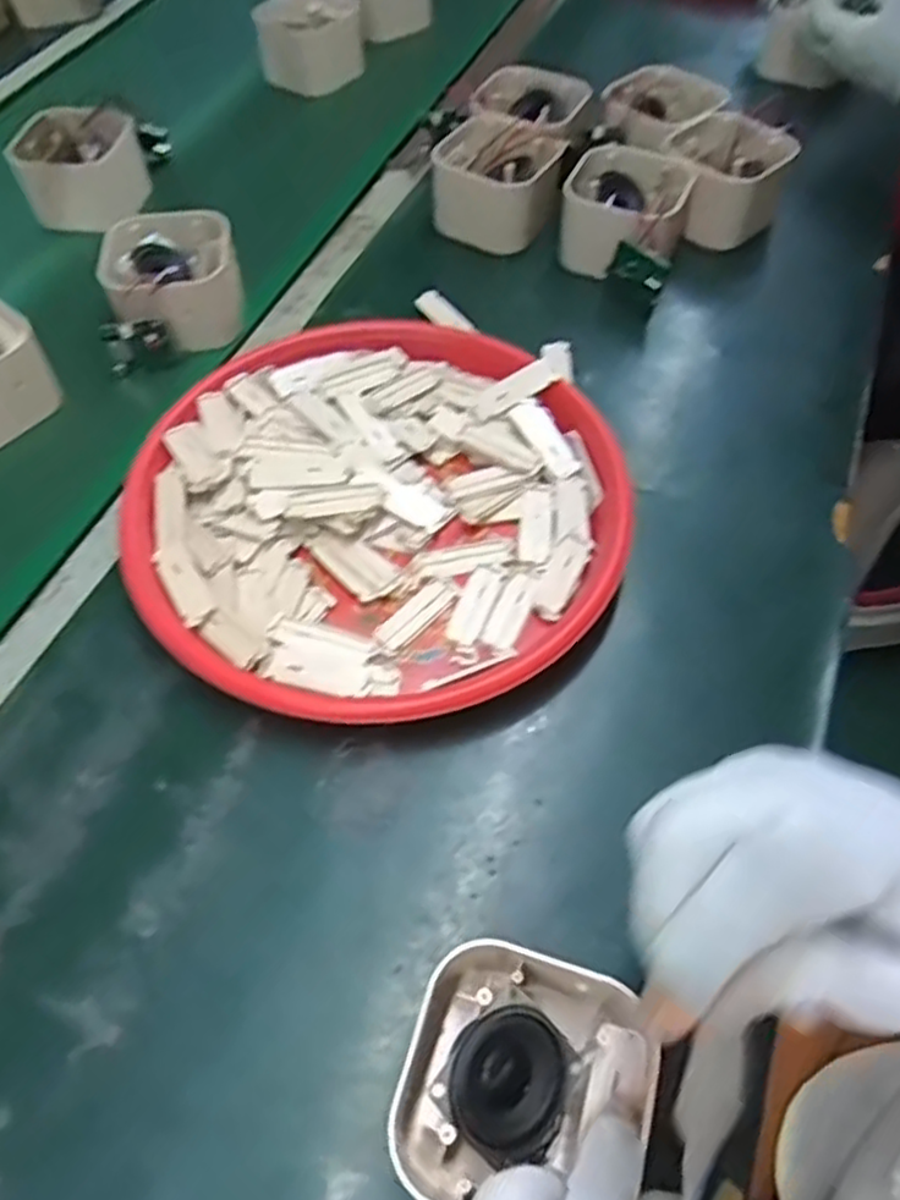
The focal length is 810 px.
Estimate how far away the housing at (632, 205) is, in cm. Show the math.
Edges: (560, 211), (686, 211)
Real span ≈ 9.9 cm
Span in the image = 686 − 560 = 126 px
Distance = focal length × real span / span in the image = 810 × 9.9 / 126 = 63.6 cm
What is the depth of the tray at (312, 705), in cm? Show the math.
Edges: (118, 523), (636, 523)
Real span ≈ 31.4 cm
Span in the image = 636 − 118 = 518 px
Distance = focal length × real span / span in the image = 810 × 31.4 / 518 = 49.1 cm
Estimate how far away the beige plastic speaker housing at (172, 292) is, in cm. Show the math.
Edges: (96, 277), (242, 277)
Real span ≈ 10.8 cm
Span in the image = 242 − 96 = 146 px
Distance = focal length × real span / span in the image = 810 × 10.8 / 146 = 59.9 cm
